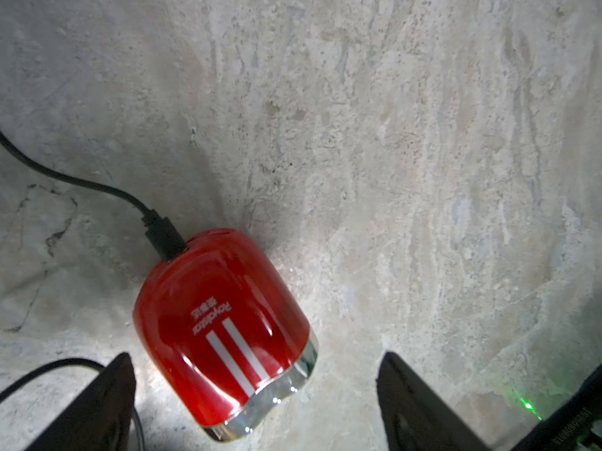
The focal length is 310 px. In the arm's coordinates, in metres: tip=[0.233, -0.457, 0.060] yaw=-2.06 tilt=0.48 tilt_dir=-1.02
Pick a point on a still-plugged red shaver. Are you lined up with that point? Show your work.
Still-plugged red shaver: at (221, 333)
Where the gripper would land: (246, 337)
Gap right in the image ≈ -0.008 m
Gap up in the image ≈ 0.002 m
Image right, in the arm's axes = (cos(yaw), sin(yaw)) = (cos(-2.06), sin(-2.06)) = (-0.470, -0.883)
Image up, in the arm's axes = (-sin(yaw), cos(yaw)) = (0.883, -0.470)
Move = gap right × image right + gap up × image up = -0.008 × (-0.470, -0.883) + 0.002 × (0.883, -0.470) = (0.006, 0.006) m
New position = tip + move = (0.233, -0.457) + (0.006, 0.006) = (0.239, -0.451) m
Length of the move = √(0.006² + 0.006²) = 0.008 m
Lined up (within 0.02 m)? 0.008 < 0.02, so yes
